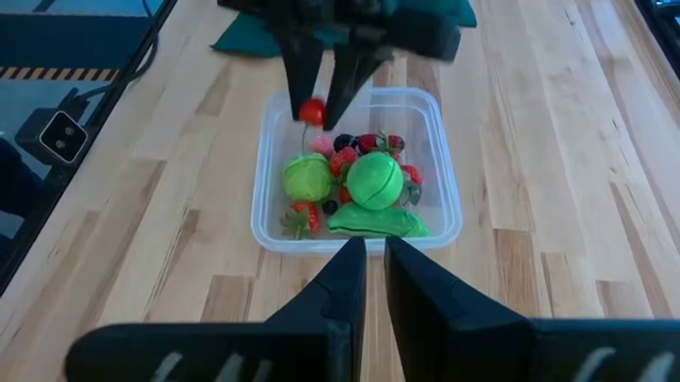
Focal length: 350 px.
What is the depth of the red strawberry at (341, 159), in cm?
36.1
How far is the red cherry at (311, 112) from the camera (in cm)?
28.3
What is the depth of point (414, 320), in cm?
7.5
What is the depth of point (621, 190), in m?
0.366
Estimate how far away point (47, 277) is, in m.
0.317
